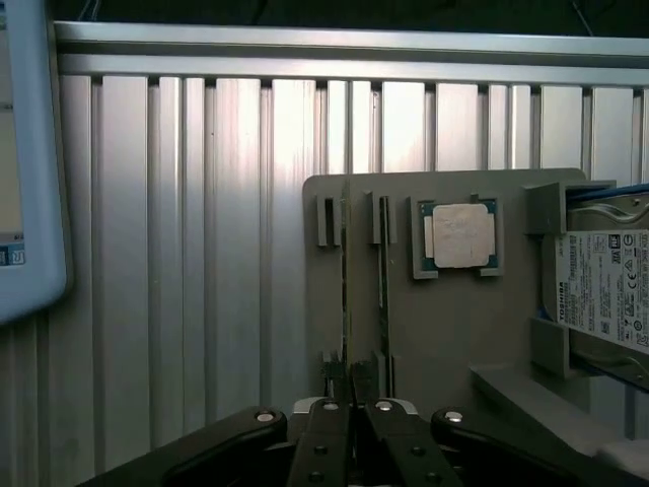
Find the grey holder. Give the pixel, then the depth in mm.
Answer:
(456,336), 286 mm

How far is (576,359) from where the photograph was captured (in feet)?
0.83

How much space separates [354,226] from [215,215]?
9.9cm

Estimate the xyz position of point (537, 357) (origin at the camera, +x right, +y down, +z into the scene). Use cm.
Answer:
(15.2, 7.7, 28.1)

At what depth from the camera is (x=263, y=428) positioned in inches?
3.68

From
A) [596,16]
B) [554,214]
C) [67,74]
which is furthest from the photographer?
[596,16]

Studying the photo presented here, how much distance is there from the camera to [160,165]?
28.4cm

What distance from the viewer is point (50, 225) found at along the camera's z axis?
0.814ft

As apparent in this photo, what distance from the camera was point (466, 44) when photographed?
0.29m

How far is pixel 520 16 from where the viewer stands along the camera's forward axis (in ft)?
3.75

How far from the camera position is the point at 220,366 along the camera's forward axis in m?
0.29

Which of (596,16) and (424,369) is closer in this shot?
(424,369)

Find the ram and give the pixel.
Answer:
(346, 288)

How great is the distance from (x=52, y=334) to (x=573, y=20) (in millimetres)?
1469

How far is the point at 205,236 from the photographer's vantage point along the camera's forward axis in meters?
0.29

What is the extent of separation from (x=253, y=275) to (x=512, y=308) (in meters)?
0.19

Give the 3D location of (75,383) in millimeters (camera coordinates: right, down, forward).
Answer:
(-177, 96, 282)

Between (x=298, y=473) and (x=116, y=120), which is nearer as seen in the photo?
(x=298, y=473)

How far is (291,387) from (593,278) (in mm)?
206
